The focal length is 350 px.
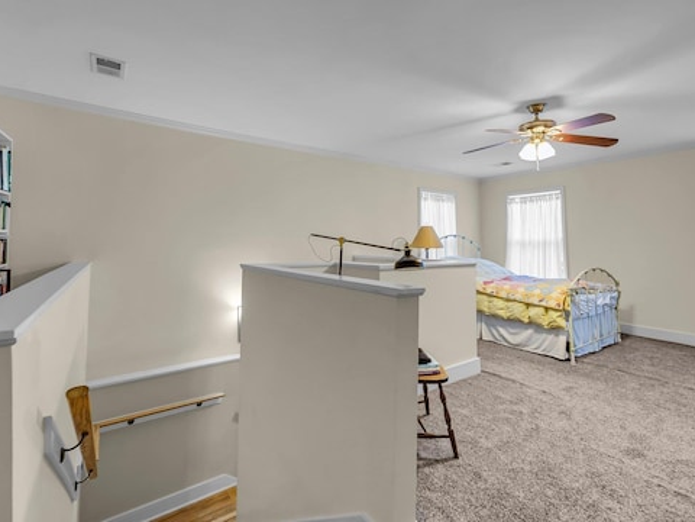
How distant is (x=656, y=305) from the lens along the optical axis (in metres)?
4.55

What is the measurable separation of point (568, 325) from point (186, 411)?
4.03m

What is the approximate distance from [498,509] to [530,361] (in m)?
2.45

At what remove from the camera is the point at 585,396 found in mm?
2985

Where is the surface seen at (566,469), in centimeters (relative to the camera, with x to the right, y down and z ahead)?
(129, 122, 206)

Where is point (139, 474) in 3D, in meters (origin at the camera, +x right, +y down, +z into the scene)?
(-1.84, 1.88, 3.03)

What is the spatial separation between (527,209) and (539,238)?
51cm

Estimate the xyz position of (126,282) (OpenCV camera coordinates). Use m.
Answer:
(-1.95, 0.19, 3.03)

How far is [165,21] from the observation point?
70.1 inches

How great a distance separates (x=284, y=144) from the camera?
3910 mm

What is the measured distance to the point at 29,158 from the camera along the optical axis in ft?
8.62

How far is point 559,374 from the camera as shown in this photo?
347 cm

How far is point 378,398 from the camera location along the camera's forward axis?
1266mm

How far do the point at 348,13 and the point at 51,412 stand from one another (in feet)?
7.09

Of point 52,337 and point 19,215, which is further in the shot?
point 19,215

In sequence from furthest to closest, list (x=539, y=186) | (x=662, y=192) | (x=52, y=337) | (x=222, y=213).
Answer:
1. (x=539, y=186)
2. (x=662, y=192)
3. (x=222, y=213)
4. (x=52, y=337)

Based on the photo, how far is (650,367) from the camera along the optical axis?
361cm

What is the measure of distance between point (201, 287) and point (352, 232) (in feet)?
6.50

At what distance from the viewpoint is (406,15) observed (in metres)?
1.74

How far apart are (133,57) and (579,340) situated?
4809 mm

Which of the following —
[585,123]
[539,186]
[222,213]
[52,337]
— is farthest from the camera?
[539,186]

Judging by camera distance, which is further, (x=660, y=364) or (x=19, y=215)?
(x=660, y=364)

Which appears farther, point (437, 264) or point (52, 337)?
point (437, 264)
